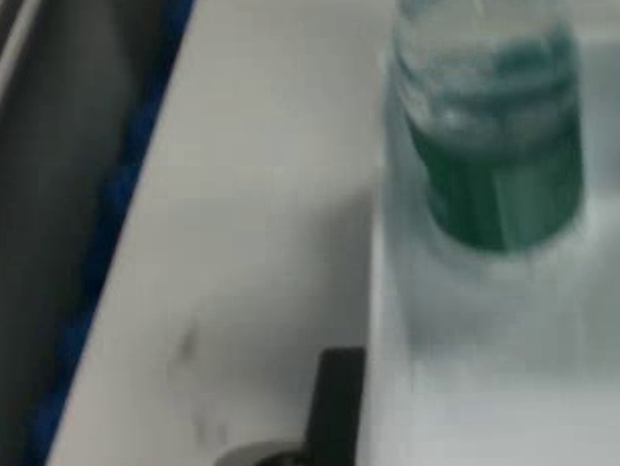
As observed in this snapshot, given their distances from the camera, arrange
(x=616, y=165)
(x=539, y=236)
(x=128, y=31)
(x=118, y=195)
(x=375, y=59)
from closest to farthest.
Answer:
(x=539, y=236), (x=616, y=165), (x=375, y=59), (x=118, y=195), (x=128, y=31)

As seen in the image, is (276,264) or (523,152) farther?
(276,264)

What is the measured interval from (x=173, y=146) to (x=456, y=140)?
0.190m

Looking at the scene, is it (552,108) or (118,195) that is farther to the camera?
(118,195)

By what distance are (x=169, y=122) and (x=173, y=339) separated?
0.111 m

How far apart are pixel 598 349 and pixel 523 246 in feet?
0.164

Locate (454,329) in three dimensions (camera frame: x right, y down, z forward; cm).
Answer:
(5.6, 3.7, 47.1)

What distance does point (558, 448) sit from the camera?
437 millimetres

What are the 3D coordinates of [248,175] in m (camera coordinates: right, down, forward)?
(-0.027, -0.025, 0.532)

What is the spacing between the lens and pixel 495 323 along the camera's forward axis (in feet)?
1.538

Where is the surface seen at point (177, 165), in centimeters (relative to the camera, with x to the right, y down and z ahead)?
(-5.8, -3.0, 54.2)

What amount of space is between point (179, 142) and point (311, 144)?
0.060 m

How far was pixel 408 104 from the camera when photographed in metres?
0.402

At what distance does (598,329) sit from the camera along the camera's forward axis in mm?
459

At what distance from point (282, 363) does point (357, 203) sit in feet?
0.252

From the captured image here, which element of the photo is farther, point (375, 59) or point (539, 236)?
point (375, 59)

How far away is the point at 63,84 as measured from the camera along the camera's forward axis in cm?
90.8

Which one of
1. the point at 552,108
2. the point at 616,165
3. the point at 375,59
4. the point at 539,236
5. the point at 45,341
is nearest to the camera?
the point at 552,108

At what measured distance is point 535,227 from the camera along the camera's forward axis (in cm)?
43.5

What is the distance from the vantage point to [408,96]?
0.397 meters

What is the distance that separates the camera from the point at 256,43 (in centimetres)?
57.3

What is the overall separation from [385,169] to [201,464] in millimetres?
130

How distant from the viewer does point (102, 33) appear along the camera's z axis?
969 millimetres
